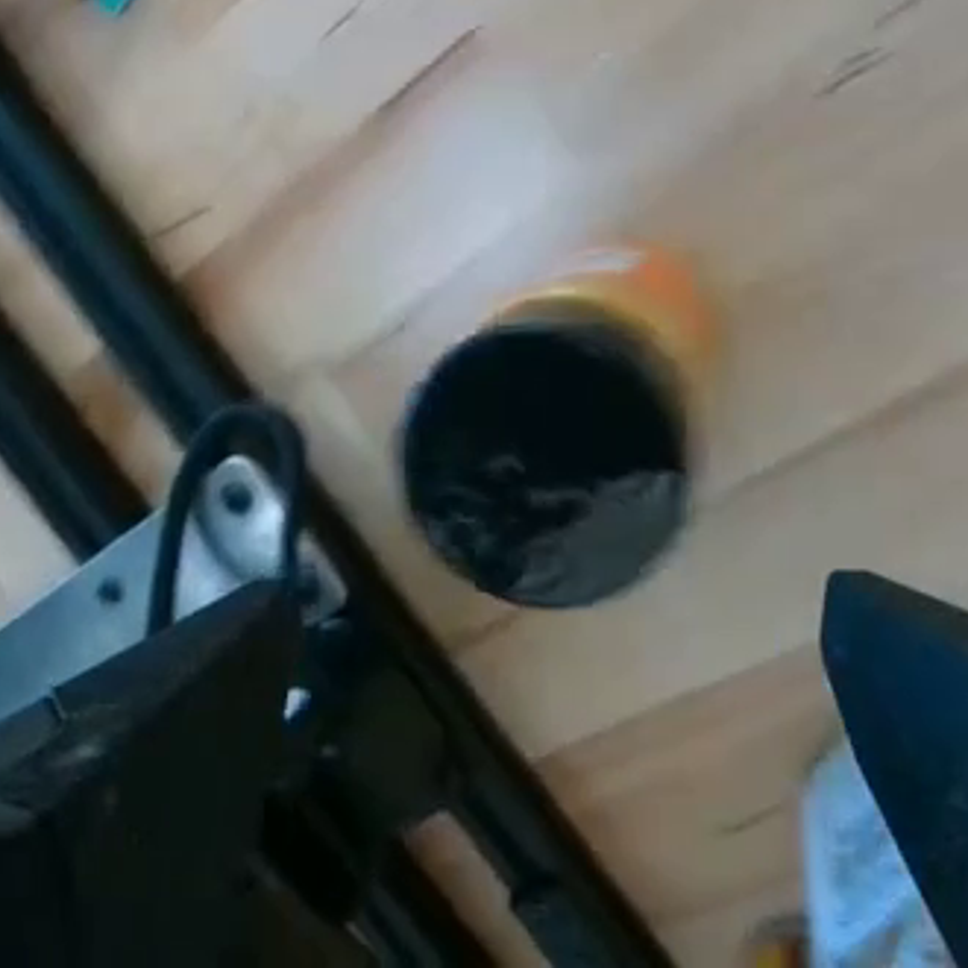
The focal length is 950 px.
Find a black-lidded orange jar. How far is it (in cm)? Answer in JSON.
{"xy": [547, 456], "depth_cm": 14.3}
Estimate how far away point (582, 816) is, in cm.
29.0
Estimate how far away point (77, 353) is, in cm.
28.0
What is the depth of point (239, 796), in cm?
8.9
